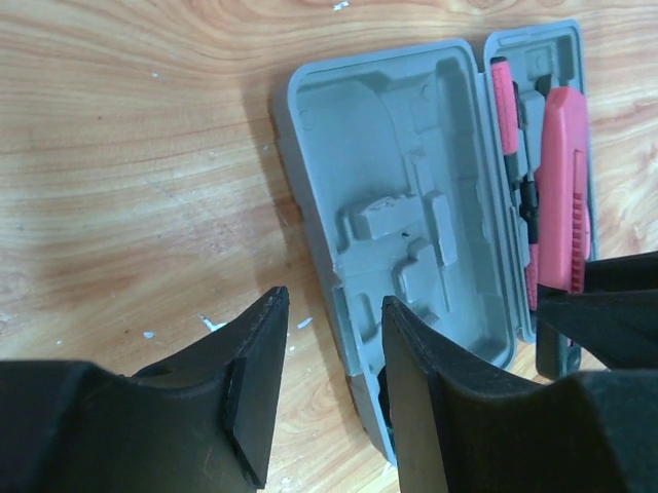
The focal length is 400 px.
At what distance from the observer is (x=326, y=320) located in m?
0.201

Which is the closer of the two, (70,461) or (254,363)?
(70,461)

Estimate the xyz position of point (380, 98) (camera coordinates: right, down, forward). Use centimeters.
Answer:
(2.3, -7.6, 20.1)

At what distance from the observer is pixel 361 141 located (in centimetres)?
19.8

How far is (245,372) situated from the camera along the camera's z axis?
0.081 m

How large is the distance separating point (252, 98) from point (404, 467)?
0.146 metres

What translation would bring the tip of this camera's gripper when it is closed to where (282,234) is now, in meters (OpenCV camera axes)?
(-0.023, -0.025, 0.033)

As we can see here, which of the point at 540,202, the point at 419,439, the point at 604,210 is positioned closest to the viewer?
the point at 419,439

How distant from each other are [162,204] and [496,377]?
0.129 meters

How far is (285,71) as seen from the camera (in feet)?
0.575

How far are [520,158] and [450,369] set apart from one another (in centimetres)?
21.8

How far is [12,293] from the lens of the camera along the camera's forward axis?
4.98 inches

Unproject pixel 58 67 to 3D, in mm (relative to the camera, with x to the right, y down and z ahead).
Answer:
(-89, -59, 128)

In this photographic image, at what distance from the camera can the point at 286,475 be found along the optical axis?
0.643 feet

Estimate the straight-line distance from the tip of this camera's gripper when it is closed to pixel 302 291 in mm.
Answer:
45

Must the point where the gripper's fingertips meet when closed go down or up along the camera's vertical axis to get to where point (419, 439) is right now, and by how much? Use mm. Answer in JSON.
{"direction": "down", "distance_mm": 18}

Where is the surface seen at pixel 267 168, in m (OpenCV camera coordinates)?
(-0.029, -0.035, 0.175)

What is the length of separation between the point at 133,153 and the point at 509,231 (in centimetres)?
21.0

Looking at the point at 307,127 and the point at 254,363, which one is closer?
the point at 254,363

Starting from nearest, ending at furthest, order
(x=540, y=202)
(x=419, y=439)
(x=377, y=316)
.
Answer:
(x=419, y=439) < (x=540, y=202) < (x=377, y=316)

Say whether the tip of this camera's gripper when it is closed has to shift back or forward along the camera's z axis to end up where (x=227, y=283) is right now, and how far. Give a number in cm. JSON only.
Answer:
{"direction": "forward", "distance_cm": 2.0}

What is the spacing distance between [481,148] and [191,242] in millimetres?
165

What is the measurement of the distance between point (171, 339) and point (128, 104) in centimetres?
8.9

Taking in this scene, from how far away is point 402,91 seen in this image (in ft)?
0.685

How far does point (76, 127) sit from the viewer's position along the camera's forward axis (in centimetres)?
13.2

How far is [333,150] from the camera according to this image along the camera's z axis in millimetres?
188

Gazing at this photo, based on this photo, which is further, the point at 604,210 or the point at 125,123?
the point at 604,210
